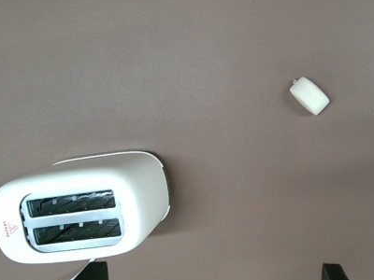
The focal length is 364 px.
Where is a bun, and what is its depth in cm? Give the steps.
Position in the image: (310, 96)
Edges: (292, 80), (324, 108)
Size in pixels = √((324 − 292)² + (108 − 80)²) = 43 px
True size ≈ 7.0 cm
Distance = focal length × true size ÷ size in pixels = 364 × 7.0 ÷ 43 = 59.3 cm
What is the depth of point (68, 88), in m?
0.64
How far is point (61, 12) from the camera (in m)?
0.62
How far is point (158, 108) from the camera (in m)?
0.64
